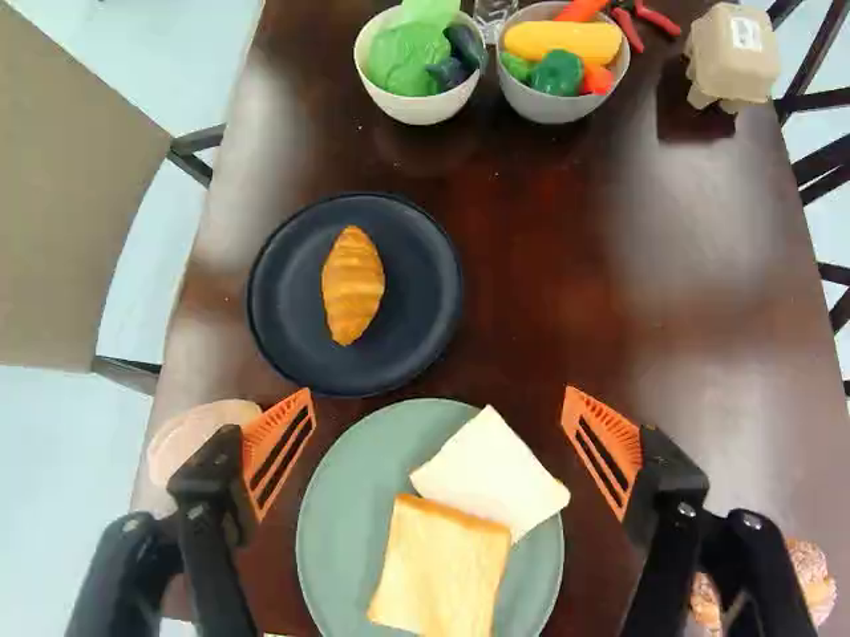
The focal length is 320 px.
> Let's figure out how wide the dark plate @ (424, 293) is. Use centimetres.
25.4 cm
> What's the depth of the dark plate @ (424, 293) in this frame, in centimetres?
38.1 cm
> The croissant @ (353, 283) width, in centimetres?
6.7 cm
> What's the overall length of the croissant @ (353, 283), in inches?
5.4 in
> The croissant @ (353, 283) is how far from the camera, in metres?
0.342 m
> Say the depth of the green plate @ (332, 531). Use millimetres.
318 mm
